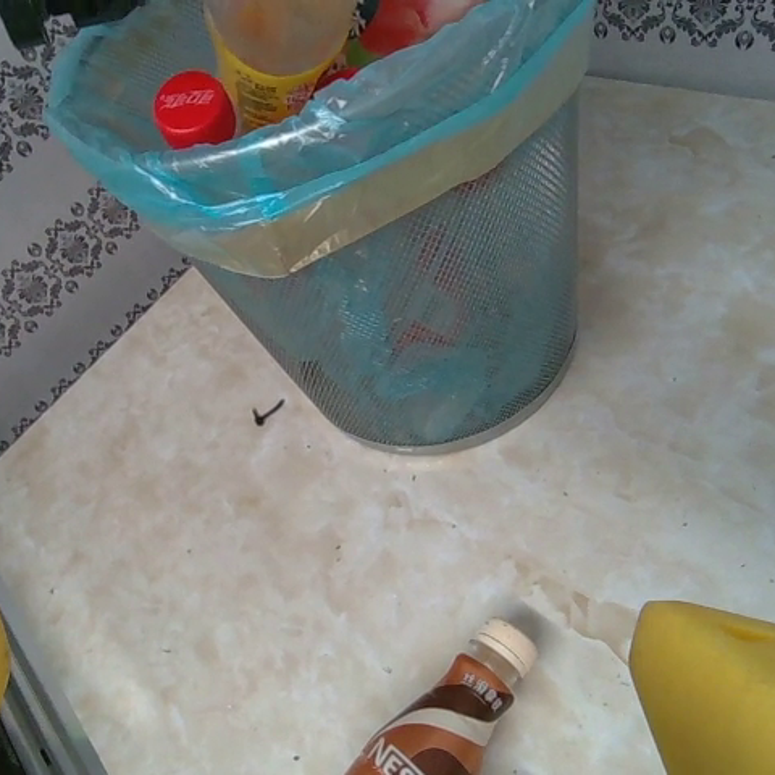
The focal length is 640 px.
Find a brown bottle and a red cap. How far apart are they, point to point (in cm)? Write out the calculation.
Brown bottle: pixel (444, 728), depth ≈ 31.2 cm
Red cap: pixel (194, 110), depth ≈ 26.4 cm
Difference in the image plane ≈ 30.6 cm
Depth difference = 31.2 - 26.4 = 4.8 cm
Straight-line distance = sqrt(difference in the image plane^2 + depth difference^2) = sqrt(30.6^2 + 4.8^2) = 31.0 cm
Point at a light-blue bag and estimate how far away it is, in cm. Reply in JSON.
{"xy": [428, 136], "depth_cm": 22.9}
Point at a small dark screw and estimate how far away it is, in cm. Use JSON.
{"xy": [268, 414], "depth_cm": 52.7}
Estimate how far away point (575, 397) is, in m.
0.432
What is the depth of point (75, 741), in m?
0.439
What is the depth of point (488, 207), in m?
0.285
